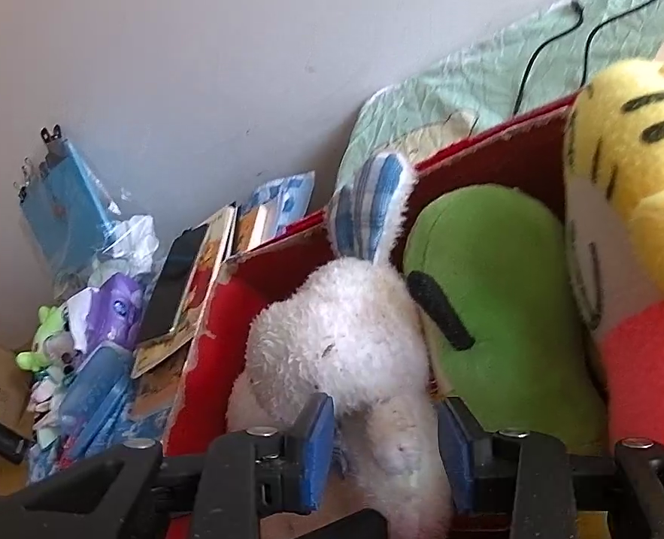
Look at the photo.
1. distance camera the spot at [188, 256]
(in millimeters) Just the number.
645
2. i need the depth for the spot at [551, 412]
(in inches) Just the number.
6.7
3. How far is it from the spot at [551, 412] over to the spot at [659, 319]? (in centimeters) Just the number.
5.7
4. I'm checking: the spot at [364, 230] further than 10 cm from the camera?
Yes
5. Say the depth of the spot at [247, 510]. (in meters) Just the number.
0.070
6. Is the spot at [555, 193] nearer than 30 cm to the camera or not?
Yes
